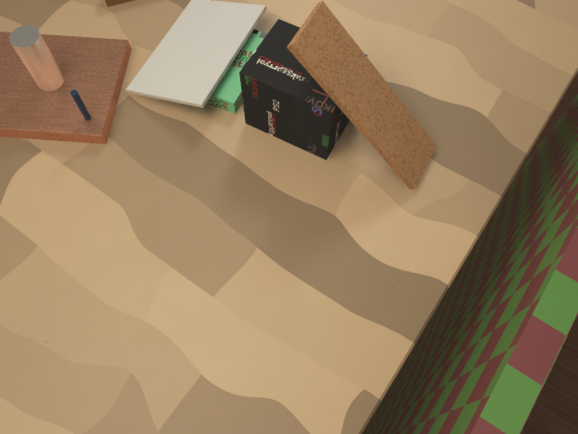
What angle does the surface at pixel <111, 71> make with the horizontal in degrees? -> 0
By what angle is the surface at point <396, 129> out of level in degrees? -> 42
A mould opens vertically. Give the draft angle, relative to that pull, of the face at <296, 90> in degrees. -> 89
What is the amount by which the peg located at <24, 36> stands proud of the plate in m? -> 0.053
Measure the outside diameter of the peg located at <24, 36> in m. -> 0.023
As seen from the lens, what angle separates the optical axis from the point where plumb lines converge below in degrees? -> 25
